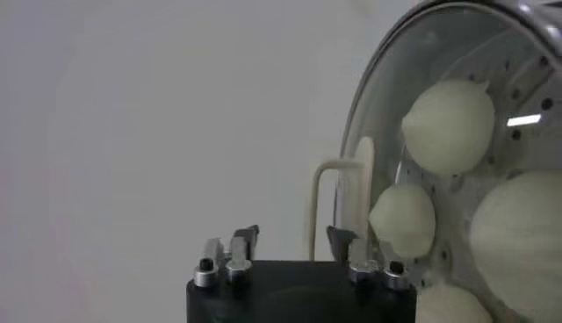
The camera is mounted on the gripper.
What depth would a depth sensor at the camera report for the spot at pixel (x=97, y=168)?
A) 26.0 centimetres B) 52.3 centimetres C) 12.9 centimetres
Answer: B) 52.3 centimetres
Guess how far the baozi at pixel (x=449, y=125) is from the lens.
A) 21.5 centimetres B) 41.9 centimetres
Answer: A) 21.5 centimetres
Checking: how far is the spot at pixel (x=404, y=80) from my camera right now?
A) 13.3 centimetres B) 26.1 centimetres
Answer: B) 26.1 centimetres
